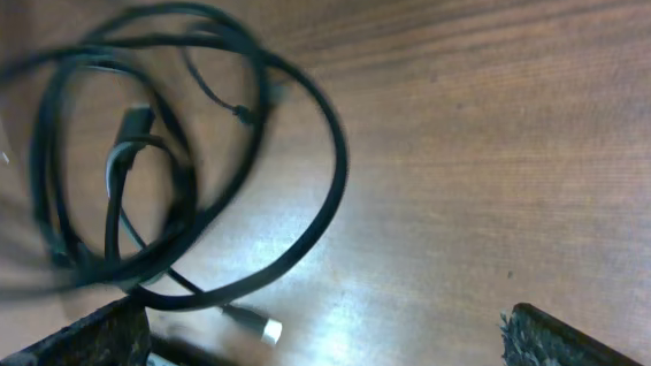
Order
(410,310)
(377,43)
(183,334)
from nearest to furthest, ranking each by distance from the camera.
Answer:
(377,43), (410,310), (183,334)

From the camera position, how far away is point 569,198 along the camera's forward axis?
0.204m

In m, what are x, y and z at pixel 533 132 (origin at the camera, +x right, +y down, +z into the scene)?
(0.117, -0.028, 0.207)

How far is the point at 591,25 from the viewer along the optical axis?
0.180 metres

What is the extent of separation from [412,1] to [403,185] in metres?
0.119

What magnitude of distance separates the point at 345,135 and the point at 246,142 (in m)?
0.111

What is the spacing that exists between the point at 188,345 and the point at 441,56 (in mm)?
504

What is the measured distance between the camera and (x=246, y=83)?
330 millimetres

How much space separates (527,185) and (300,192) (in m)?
0.177

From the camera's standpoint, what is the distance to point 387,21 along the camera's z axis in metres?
0.241

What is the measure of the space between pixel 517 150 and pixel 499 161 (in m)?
0.012

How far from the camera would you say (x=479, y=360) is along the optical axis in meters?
0.262

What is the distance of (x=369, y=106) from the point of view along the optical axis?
26.4cm

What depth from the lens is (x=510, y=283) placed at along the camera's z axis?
236 mm

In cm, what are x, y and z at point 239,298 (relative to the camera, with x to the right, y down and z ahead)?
(-9.6, 13.0, 41.9)

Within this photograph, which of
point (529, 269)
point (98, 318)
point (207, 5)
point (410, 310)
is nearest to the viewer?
point (98, 318)

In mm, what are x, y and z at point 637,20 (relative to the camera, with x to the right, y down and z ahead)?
(145, -76, 170)

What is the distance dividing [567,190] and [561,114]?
0.042 metres

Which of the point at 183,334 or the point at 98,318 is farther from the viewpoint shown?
the point at 183,334

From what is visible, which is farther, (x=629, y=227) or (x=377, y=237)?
(x=377, y=237)

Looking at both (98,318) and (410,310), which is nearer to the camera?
(98,318)

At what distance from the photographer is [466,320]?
0.260 m

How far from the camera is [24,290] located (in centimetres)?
79.6
